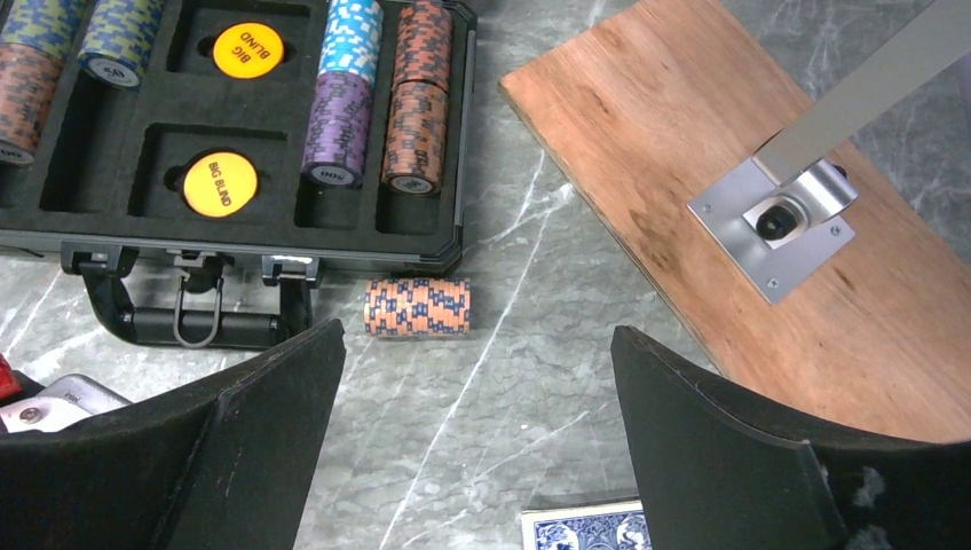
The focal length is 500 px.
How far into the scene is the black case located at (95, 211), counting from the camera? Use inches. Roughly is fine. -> 13 inches
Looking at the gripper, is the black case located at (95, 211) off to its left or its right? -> left
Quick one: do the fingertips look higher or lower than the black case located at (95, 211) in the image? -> lower
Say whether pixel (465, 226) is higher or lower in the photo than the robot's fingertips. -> higher
